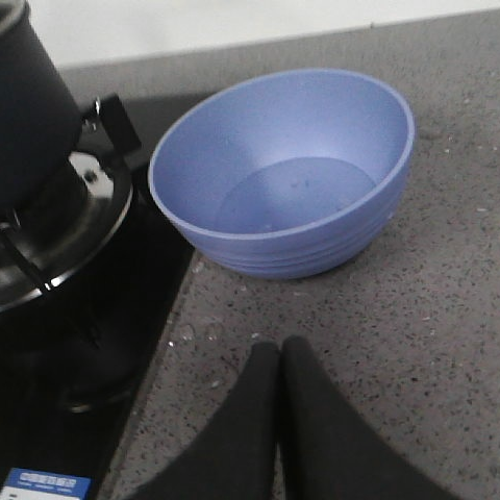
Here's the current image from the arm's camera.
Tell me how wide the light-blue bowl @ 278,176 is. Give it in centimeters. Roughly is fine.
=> 14 centimetres
